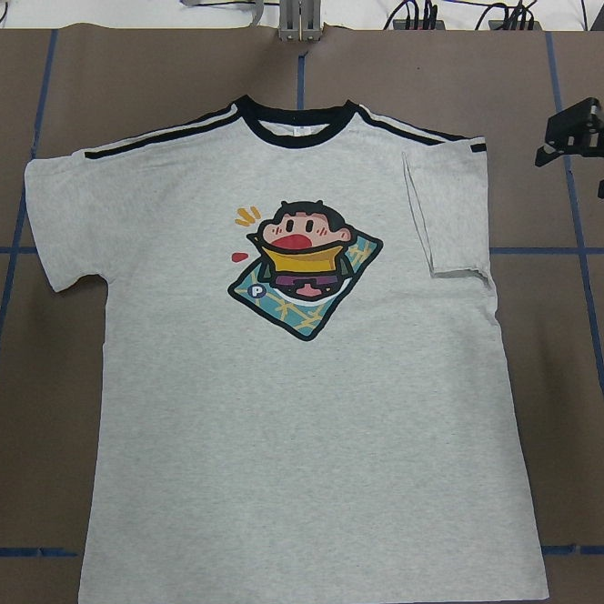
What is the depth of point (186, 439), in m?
0.80
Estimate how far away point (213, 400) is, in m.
0.82
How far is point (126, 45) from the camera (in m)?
1.02
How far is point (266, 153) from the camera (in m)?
0.95
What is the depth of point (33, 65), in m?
1.01
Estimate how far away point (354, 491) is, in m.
0.78
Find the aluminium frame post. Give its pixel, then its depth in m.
(299, 20), 0.991 m
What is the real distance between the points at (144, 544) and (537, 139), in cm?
80.0
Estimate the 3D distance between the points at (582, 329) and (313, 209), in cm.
40.8
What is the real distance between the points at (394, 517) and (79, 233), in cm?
57.5
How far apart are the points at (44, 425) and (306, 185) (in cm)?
48.6
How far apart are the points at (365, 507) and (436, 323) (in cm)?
26.1
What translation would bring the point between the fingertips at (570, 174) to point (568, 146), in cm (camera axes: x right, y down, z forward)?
-2.9, -1.3, -6.6
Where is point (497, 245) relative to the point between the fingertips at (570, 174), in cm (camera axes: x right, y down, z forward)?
-3.7, 6.0, 16.8
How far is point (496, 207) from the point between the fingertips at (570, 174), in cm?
19.5
